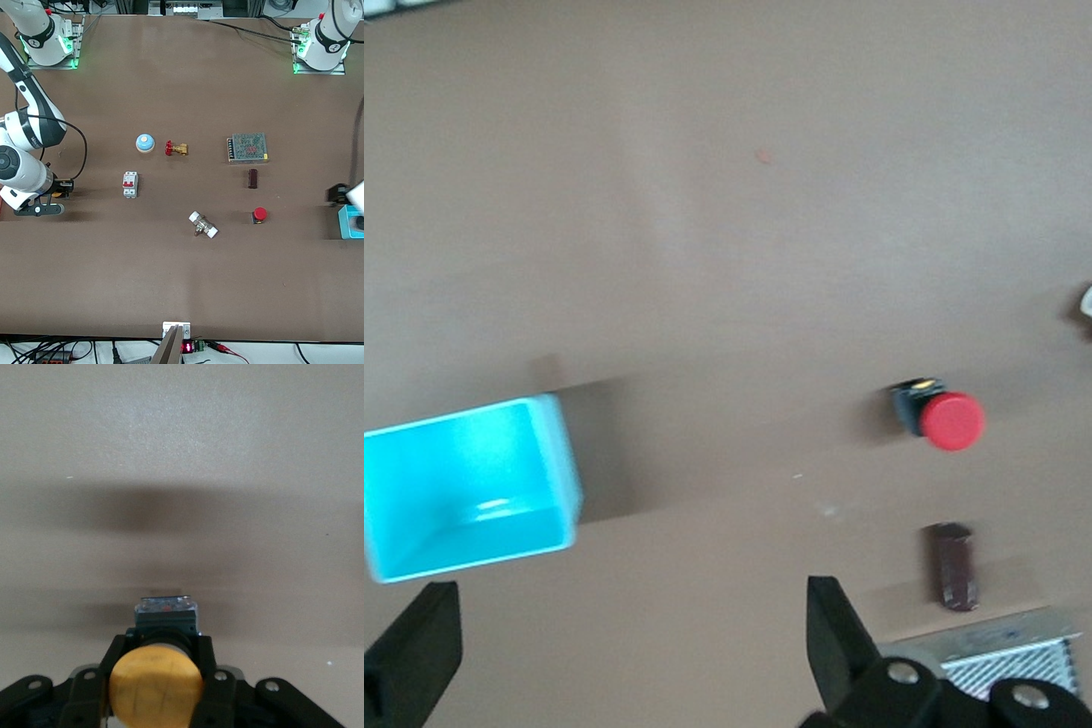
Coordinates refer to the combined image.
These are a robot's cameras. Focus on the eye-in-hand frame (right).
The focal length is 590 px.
- how much further does the gripper need to advance to be level with the blue bin at (456, 485)
I need it in inches. Roughly is fine. Reply in plain English.
- 12 in or so.
- Relative to the gripper, how far over to the left or right is the blue bin at (456, 485)? I need it in inches. Roughly is fine. Reply in plain English.
- Just about 7 in to the left.
